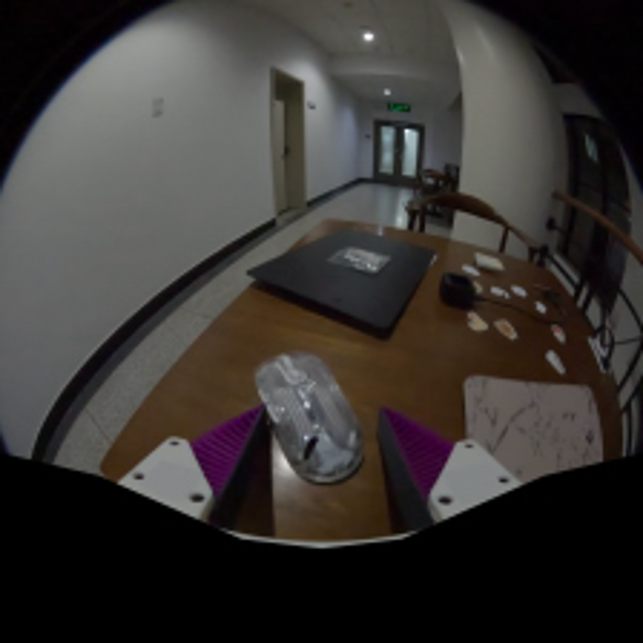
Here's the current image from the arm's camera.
Q: Along the viewing direction, how far away is the spot at (345, 173)? [feet] A rough figure will do. Digits only.
A: 17
Q: Quick check: how far is the spot at (170, 167) from the spot at (205, 480)? [feet] A rough figure will do. Digits only.
A: 6
Q: I wonder if the spot at (386, 334) is further away from the camera than the spot at (205, 480). (Y/N)
A: Y
Q: the spot at (127, 291) or the spot at (331, 139) nearer to camera
A: spot at (127, 291)
Q: The spot at (386, 334) and the spot at (127, 291): distance? [feet] A rough figure will do. Digits only.
A: 6
